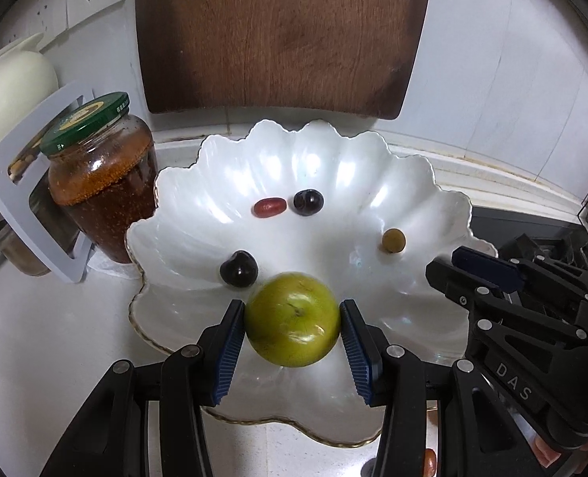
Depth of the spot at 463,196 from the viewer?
19.2 centimetres
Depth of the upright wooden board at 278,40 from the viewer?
16.3 centimetres
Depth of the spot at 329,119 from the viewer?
26.1 centimetres
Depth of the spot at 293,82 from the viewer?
19.6 centimetres
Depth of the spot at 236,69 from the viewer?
18.2 centimetres
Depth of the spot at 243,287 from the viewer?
18.7 centimetres
